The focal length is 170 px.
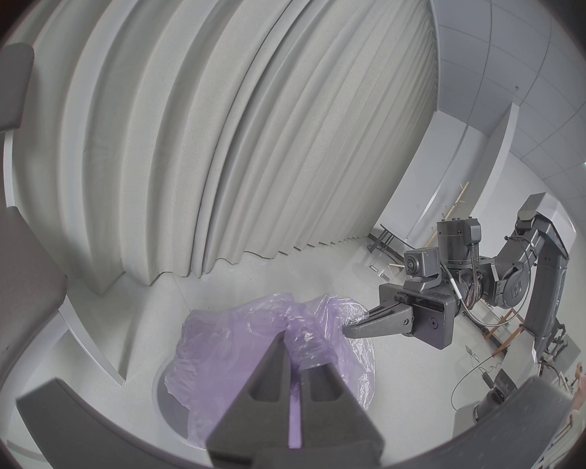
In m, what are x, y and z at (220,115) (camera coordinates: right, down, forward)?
(-0.226, -0.378, 0.462)

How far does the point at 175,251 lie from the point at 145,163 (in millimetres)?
390

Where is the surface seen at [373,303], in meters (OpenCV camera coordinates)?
(0.668, 0.561, 1.295)

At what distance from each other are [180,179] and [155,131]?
202 millimetres

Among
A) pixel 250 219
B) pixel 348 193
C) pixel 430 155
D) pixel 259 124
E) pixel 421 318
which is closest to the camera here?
pixel 421 318

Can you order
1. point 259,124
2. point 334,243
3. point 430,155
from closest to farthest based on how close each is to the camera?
point 259,124, point 334,243, point 430,155

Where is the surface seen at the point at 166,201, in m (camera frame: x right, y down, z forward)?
(-0.453, -0.122, 0.538)

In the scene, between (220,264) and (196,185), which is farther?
(220,264)

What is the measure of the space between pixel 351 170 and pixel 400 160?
59.19 inches

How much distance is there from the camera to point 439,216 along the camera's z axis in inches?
97.50

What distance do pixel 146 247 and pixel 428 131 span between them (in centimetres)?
411.4

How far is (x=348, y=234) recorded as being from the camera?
224.9cm

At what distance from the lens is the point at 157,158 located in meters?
0.402

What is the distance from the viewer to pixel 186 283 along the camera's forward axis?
28.13 inches

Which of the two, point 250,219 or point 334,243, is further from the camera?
point 334,243

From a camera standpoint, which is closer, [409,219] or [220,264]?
[220,264]

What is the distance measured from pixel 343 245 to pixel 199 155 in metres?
1.956

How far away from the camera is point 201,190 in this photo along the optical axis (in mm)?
568

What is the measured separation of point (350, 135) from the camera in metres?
1.011

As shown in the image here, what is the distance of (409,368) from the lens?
2.582ft

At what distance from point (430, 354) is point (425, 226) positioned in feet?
7.703

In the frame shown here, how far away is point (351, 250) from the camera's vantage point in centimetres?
215.9

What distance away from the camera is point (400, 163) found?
2.230 metres
